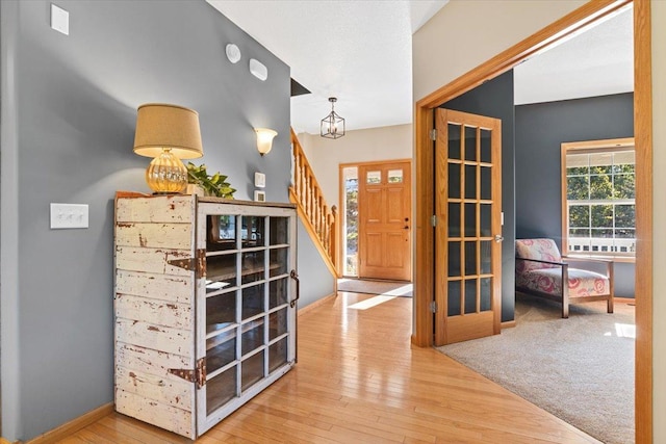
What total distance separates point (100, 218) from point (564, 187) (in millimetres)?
5478

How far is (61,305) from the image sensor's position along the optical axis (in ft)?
5.72

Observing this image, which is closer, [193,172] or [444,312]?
[193,172]

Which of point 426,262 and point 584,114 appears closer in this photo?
point 426,262

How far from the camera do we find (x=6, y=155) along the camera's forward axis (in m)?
1.60

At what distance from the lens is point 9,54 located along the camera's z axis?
1592 millimetres

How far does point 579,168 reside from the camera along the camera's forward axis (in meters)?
4.87

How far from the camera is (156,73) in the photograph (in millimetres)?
2279

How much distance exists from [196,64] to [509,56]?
2.19 metres

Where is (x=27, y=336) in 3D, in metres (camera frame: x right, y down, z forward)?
(-1.44, 0.54, 1.61)

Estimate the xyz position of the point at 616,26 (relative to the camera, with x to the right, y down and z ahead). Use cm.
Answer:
(248, -171, 299)

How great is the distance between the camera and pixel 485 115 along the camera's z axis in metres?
3.31

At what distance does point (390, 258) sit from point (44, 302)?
205 inches

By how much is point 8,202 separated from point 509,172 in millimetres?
3901

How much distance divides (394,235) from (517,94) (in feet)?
9.50

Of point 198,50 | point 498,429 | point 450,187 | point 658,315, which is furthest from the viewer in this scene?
point 450,187

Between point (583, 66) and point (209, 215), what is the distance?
4281mm

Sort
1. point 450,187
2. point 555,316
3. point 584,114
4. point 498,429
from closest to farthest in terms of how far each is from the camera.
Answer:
point 498,429 < point 450,187 < point 555,316 < point 584,114

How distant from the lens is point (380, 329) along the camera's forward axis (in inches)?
135

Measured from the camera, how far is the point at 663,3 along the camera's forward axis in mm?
1245

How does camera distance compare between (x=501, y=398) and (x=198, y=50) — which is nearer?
(x=501, y=398)

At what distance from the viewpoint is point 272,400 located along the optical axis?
208cm

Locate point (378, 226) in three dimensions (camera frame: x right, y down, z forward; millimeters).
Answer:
(841, 77, 6355)
